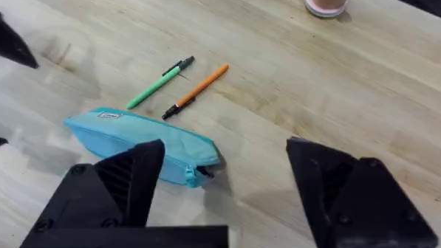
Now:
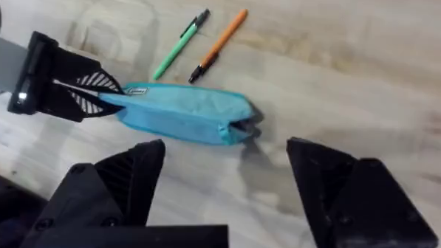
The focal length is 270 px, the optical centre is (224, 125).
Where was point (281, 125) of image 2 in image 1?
[241, 175]
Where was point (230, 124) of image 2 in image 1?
[197, 168]
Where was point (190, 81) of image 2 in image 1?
[164, 118]
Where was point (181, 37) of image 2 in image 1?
[163, 75]
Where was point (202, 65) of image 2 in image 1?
[177, 104]
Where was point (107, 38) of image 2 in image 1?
[87, 59]
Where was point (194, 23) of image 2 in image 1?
[178, 66]
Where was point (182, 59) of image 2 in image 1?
[160, 95]
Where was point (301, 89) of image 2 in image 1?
[265, 145]
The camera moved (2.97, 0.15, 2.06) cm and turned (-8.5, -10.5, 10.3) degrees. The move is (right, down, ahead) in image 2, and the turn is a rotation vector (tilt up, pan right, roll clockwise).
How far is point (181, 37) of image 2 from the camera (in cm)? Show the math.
In image 1: (163, 75)
Lens distortion: small
With the camera's turn undone = (163, 75) rotated by (8.5, 10.5, -10.3) degrees = (200, 42)
Shift in x = 200 - 181 = 19 px
Pixels from centre = 200 - 224 = -24 px
Depth = (focal length × move right - pixels from centre × move ahead) / shift = (270 × 2.97 - (-24) × 2.06) / 19 = (801.9 - (-49.44)) / 19 = 851.34 / 19 = 44.8 cm
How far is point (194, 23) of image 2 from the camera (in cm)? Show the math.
In image 1: (178, 66)
Lens distortion: small
With the camera's turn undone = (178, 66) rotated by (8.5, 10.5, -10.3) degrees = (213, 29)
Shift in x = 213 - 194 = 19 px
Pixels from centre = 213 - 224 = -11 px
Depth = (focal length × move right - pixels from centre × move ahead) / shift = (270 × 2.97 - (-11) × 2.06) / 19 = (801.9 - (-22.66)) / 19 = 824.56 / 19 = 43.4 cm
